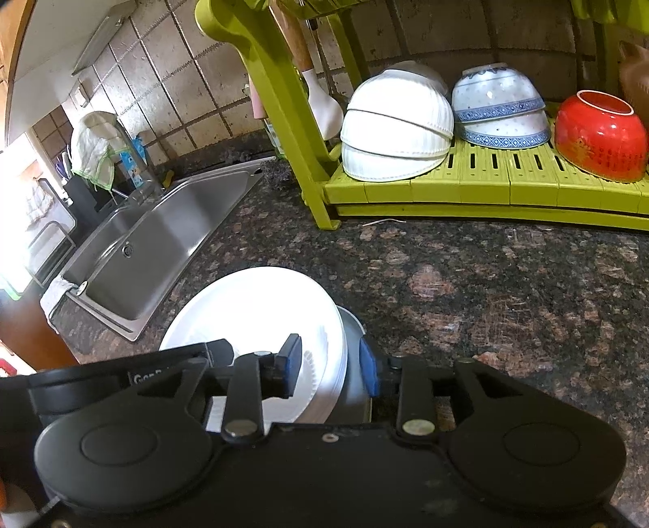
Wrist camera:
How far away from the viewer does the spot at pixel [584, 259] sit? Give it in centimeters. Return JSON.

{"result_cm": 21.2}

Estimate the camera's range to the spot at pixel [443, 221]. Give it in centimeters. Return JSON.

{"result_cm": 31.1}

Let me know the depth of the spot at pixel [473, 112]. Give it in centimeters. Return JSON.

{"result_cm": 27.9}

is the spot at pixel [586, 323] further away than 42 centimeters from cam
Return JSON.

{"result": false}

